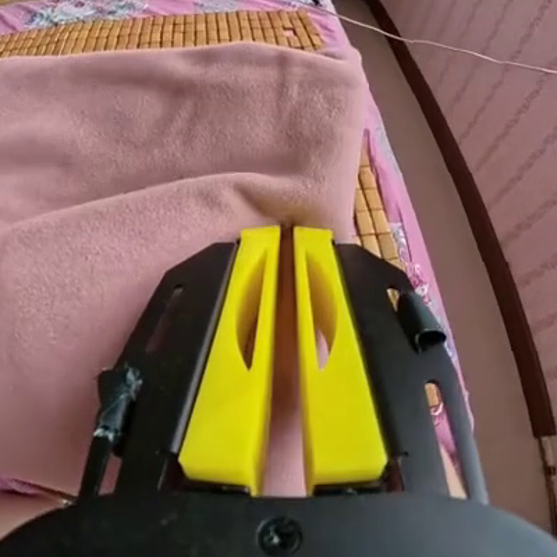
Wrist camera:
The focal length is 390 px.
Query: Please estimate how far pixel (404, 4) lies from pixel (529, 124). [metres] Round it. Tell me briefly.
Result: 0.91 metres or so.
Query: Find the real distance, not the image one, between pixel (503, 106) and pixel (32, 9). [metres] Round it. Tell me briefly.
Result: Approximately 1.33 metres.
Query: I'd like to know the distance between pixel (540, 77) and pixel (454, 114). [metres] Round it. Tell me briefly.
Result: approx 0.41 metres
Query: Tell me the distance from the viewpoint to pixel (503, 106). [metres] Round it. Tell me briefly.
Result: Maybe 0.96 metres.
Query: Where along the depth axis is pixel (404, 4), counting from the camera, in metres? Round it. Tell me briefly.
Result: About 1.36 metres from the camera.
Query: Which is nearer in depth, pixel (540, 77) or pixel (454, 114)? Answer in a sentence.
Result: Pixel (540, 77) is the nearer one.
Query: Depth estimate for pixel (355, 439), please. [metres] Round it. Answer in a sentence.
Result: It's roughly 0.07 metres from the lens.
